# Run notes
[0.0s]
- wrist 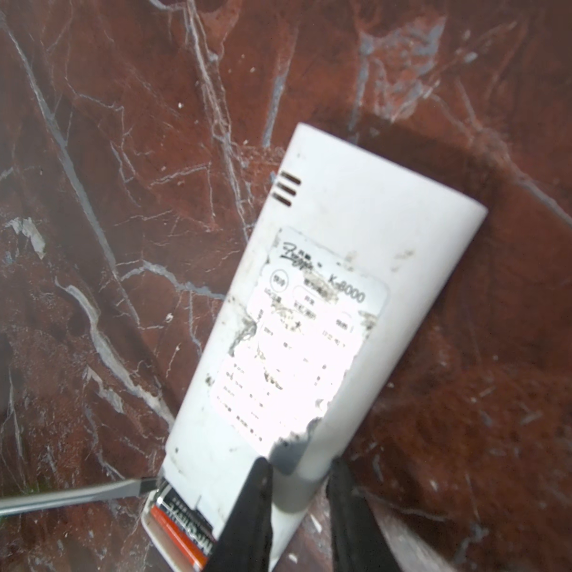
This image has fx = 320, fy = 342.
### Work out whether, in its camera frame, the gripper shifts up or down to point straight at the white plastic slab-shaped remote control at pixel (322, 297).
up

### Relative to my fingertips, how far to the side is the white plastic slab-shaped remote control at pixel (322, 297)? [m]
right by 0.008

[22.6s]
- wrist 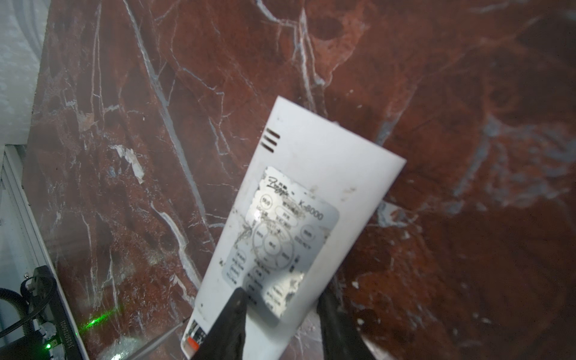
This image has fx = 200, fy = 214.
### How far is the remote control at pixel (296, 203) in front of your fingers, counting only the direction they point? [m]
0.006

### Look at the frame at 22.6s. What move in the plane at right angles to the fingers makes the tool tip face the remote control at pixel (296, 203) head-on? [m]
right by 0.007; up by 0.044

